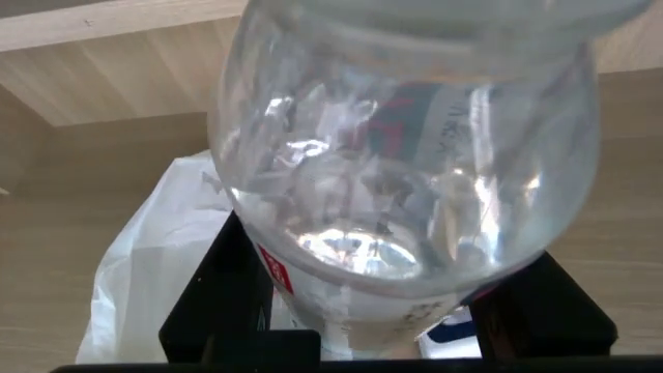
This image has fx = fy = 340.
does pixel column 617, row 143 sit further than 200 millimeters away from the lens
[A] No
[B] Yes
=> B
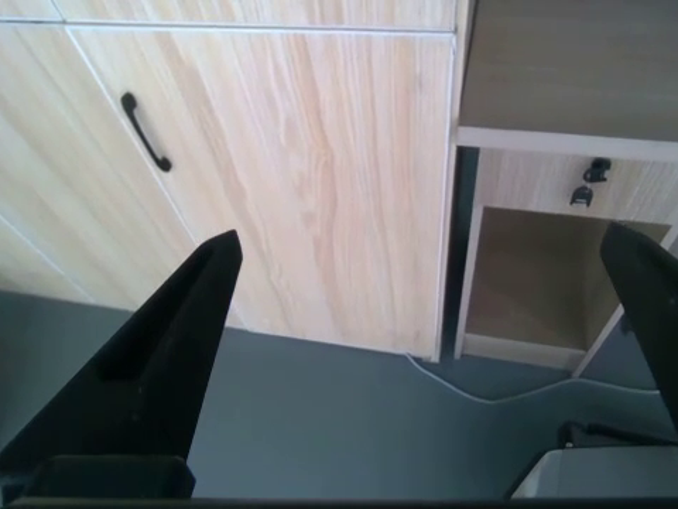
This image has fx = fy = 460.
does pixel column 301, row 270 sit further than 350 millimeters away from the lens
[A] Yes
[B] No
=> A
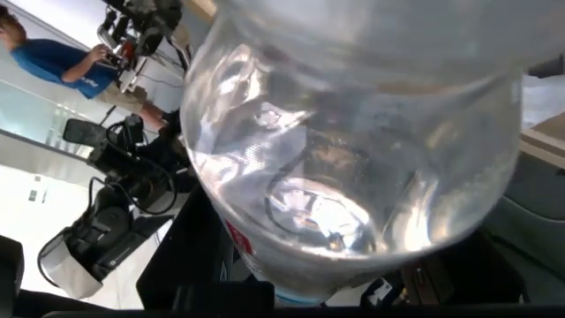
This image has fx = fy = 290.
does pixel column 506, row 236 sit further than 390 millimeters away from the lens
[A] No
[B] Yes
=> B
